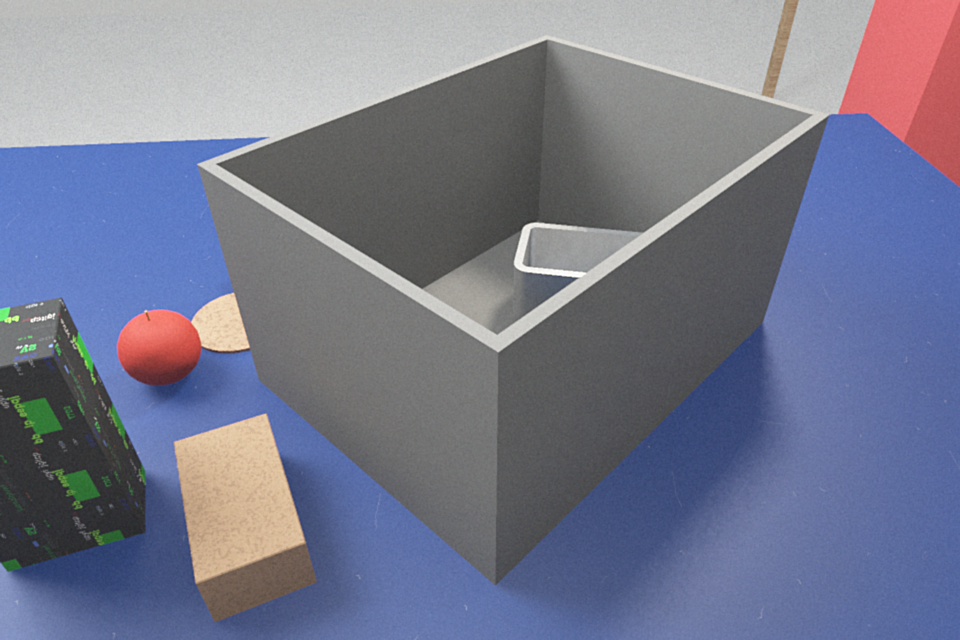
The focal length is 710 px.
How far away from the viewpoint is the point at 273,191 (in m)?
0.565

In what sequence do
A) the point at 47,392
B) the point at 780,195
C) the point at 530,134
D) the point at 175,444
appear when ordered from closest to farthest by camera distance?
the point at 47,392, the point at 175,444, the point at 780,195, the point at 530,134

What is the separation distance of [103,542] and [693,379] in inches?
19.36

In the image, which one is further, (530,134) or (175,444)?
(530,134)

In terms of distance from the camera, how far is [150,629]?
472mm

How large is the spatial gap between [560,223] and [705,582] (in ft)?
1.516

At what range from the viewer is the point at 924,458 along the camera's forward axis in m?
0.580

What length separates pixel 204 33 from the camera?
14.010 ft

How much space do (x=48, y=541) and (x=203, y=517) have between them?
121mm

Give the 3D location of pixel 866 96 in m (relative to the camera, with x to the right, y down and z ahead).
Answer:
(0.914, -0.529, 1.669)

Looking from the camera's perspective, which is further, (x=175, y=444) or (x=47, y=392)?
(x=175, y=444)

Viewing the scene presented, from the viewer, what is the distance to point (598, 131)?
739 mm

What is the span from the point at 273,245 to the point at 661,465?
0.348 m

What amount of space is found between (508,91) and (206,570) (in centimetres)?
51.9

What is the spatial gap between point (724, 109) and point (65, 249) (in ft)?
2.430

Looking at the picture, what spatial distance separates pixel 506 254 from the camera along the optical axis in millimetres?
810

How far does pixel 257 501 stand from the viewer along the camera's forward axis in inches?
19.35

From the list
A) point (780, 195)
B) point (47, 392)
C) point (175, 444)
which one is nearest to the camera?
point (47, 392)

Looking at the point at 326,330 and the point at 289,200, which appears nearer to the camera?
the point at 326,330

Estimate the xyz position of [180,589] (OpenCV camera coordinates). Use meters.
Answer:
(-0.210, 0.189, 0.495)

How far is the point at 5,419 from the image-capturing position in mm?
431

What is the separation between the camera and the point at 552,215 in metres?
0.845

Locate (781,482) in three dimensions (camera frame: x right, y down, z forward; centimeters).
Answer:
(24.0, 12.9, 56.2)
